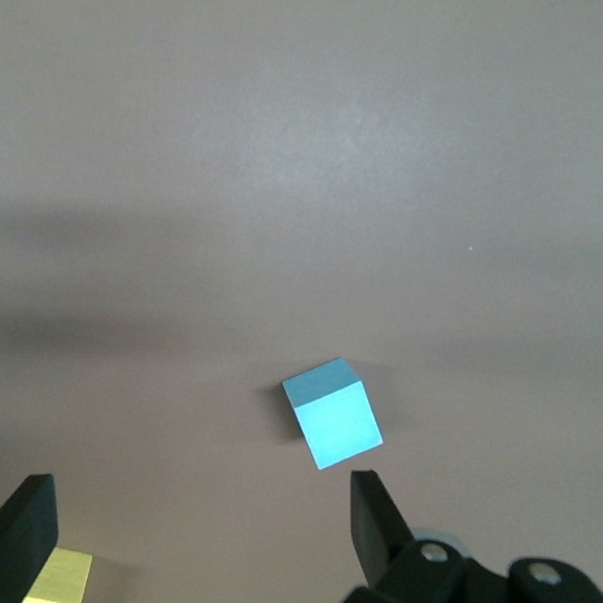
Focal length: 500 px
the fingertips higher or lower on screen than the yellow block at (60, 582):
higher
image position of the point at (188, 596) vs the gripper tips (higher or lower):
lower
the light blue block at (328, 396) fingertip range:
25.3 cm
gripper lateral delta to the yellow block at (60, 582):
left by 14.3 cm
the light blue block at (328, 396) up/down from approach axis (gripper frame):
down by 4.9 cm
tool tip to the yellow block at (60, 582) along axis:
25.2 cm
